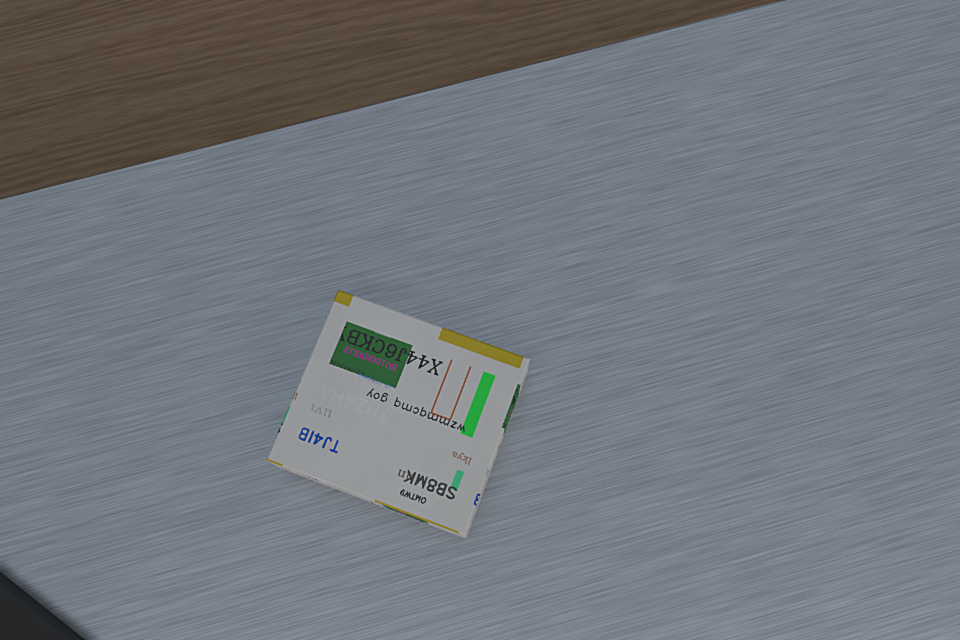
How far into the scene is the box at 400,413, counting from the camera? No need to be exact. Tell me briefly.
The distance between the lens and the box at 400,413 is 415 millimeters.

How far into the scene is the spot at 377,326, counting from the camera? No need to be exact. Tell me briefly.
The distance between the lens and the spot at 377,326 is 424 millimeters.

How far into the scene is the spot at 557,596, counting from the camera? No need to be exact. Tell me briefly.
The distance between the lens and the spot at 557,596 is 424 millimeters.

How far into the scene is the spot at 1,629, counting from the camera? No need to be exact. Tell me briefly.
The distance between the lens and the spot at 1,629 is 414 millimeters.

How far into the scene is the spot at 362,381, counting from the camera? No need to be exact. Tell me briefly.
The distance between the lens and the spot at 362,381 is 418 millimeters.

